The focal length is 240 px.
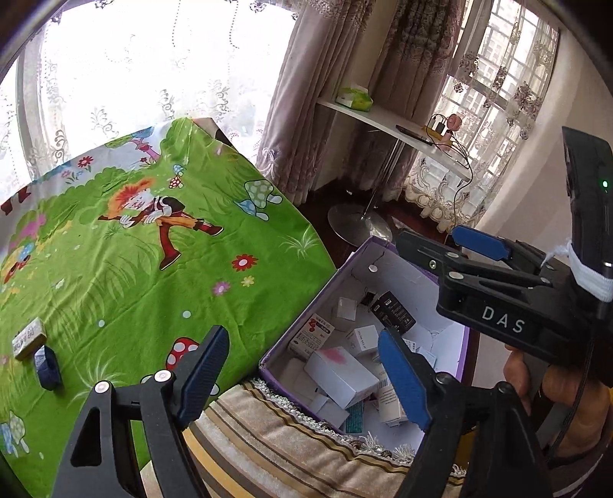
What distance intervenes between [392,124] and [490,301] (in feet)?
3.34

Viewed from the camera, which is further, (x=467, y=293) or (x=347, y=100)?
(x=347, y=100)

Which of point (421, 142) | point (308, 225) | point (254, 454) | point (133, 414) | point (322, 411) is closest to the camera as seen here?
point (133, 414)

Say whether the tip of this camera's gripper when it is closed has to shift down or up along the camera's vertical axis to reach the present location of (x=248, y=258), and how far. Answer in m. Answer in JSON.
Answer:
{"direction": "up", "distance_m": 0.044}

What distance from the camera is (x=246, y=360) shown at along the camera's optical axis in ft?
0.78

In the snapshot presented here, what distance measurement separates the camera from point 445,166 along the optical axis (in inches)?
26.73

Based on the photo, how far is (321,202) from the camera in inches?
59.49

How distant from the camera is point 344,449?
148 millimetres

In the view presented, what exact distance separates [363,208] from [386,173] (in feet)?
1.38

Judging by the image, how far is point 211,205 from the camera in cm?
37.5

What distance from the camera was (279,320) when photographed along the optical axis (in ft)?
0.91

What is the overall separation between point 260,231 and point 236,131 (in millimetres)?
751

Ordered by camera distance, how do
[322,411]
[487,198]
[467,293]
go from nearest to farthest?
[467,293] → [322,411] → [487,198]

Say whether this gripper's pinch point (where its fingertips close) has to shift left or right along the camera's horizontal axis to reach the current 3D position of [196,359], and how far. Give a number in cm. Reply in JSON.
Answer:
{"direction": "left", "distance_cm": 4.2}

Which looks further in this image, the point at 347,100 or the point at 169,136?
the point at 347,100

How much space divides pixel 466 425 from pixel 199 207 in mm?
428

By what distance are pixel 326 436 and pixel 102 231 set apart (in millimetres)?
434

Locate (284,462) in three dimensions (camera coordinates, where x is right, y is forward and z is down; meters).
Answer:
(-0.013, 0.127, 0.142)

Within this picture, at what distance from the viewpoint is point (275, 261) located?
12.99 inches

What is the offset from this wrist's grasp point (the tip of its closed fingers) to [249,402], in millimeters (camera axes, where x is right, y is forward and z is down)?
(-48, 57, 90)

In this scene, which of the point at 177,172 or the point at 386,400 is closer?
the point at 386,400

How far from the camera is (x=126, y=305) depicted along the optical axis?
0.23 metres

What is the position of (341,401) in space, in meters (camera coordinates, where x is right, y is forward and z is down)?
(0.051, 0.264, 0.174)

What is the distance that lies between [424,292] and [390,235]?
3.686ft

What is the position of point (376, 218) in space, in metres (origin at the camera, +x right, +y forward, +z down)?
(0.500, 1.511, -0.313)

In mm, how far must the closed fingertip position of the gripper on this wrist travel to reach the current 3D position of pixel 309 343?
219

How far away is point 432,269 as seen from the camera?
120 millimetres
